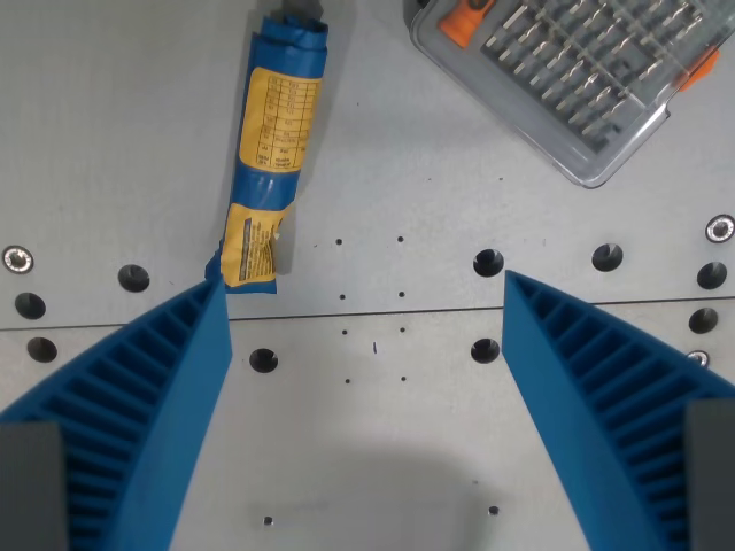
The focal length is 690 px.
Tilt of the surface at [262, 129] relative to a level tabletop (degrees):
24
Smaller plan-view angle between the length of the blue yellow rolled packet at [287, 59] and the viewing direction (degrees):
17
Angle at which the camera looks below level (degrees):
64
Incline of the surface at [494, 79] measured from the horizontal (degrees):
16
